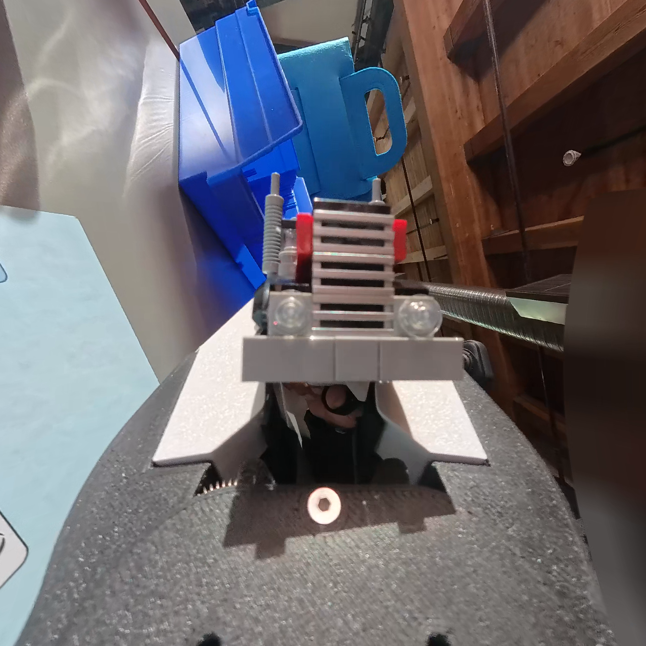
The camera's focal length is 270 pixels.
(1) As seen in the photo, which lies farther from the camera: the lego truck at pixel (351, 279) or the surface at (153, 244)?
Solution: the surface at (153, 244)
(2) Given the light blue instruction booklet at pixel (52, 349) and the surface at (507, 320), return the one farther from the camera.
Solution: the surface at (507, 320)
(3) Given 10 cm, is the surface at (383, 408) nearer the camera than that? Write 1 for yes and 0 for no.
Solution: 1
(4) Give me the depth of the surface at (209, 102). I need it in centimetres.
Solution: 24.3 cm
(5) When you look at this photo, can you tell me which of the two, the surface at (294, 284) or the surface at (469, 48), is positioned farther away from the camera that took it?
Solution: the surface at (469, 48)
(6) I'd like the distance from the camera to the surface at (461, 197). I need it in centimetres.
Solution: 360.0 cm
